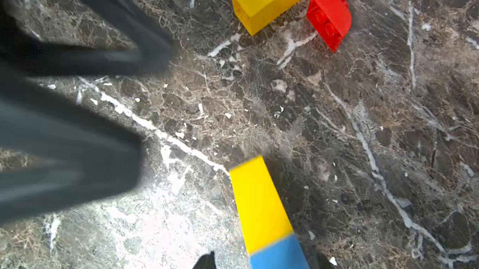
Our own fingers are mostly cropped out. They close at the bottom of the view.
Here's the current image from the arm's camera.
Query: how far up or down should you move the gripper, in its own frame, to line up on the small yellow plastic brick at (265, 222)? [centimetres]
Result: Down by 3 cm.
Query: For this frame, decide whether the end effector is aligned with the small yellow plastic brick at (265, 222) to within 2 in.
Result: yes
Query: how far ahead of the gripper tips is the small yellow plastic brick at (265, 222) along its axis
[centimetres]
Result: Roughly 5 cm.
